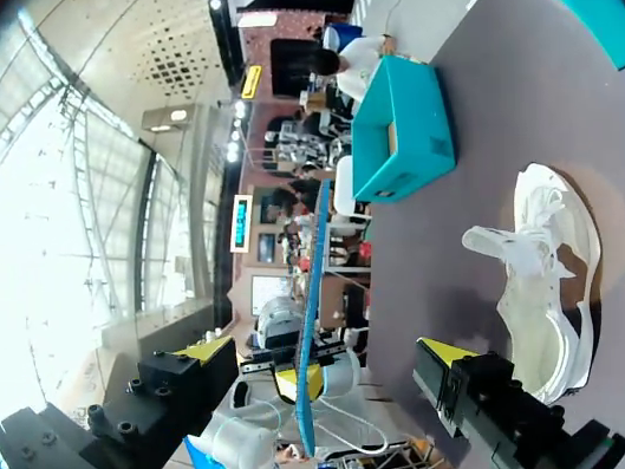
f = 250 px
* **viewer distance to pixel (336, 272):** 272 centimeters.
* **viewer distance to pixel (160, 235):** 605 centimeters.
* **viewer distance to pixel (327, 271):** 270 centimeters.
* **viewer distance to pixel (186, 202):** 650 centimeters.
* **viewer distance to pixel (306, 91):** 509 centimeters.
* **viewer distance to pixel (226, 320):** 696 centimeters.
